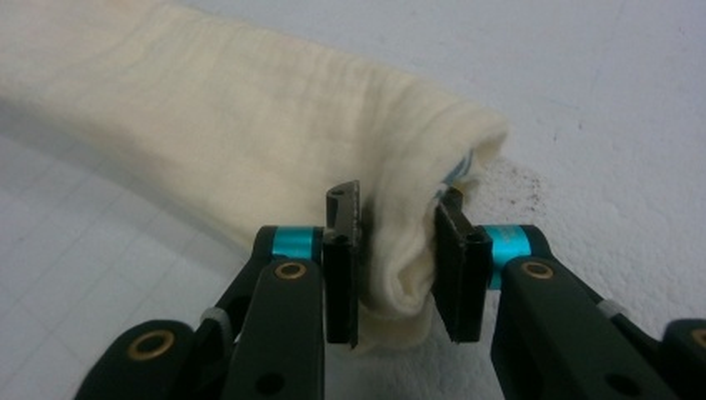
(1) Estimate depth: pixel <22, 314>. Give it in centimetres. Return JSON.
Solution: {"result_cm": 11.5}
(2) Are the camera and pixel <243, 162> separated by more than 20 cm? Return JSON.
Solution: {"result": false}
(3) Report the point-to-point distance between pixel <22, 314> and pixel <648, 47>. Give it in centimetres. Return JSON.
Solution: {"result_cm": 24.3}
(4) Would pixel <347, 225> be more than 14 cm from the camera in this shot? Return JSON.
Solution: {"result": false}
